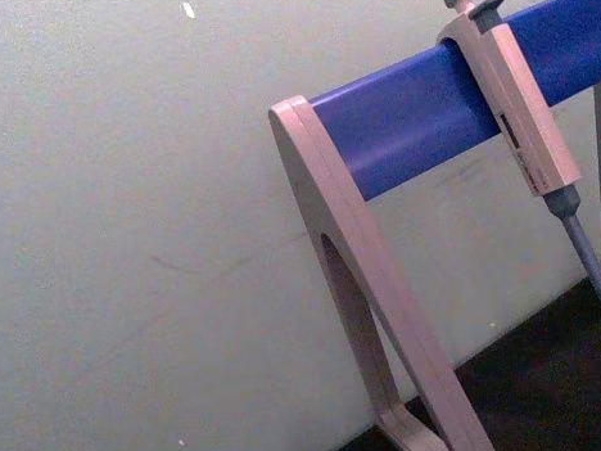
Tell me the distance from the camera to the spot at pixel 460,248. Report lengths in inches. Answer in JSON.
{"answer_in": 17.1}
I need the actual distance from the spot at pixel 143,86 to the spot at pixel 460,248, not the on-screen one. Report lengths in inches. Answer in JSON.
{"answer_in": 11.2}
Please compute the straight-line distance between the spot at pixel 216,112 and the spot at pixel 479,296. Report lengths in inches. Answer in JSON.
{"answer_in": 10.9}
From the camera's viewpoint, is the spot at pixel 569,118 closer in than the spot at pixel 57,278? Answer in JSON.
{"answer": false}
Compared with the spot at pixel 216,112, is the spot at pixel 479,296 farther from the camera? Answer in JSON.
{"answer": true}
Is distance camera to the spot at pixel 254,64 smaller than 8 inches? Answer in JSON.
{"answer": false}
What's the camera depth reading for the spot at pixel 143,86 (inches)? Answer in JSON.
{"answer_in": 13.7}
